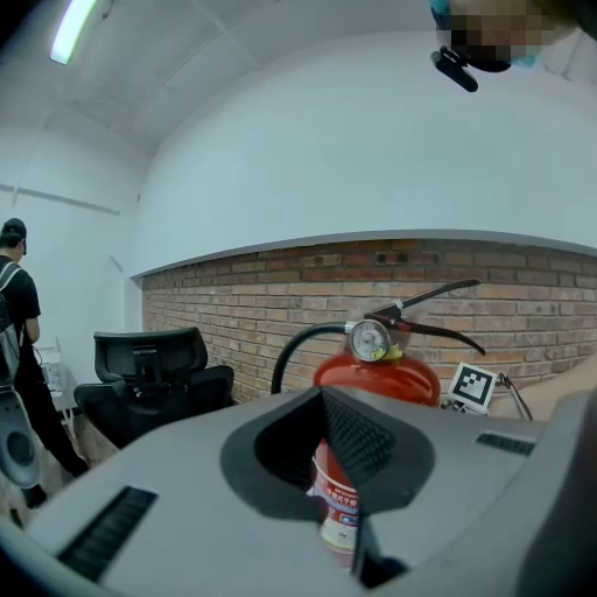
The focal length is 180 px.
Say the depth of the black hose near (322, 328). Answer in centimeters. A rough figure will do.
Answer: That's 20 centimeters.
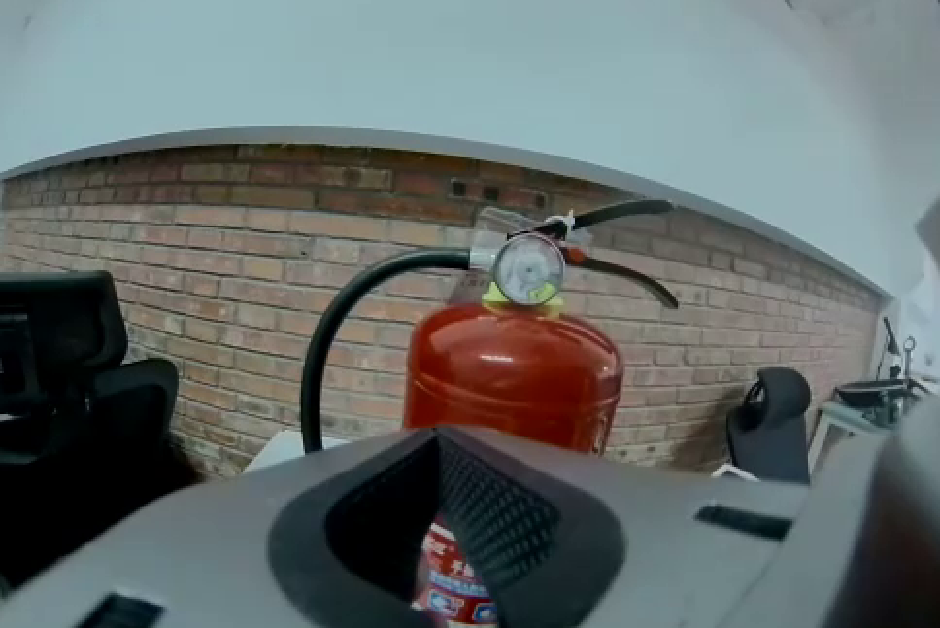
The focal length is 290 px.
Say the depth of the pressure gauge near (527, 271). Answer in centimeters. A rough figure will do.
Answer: That's 15 centimeters.
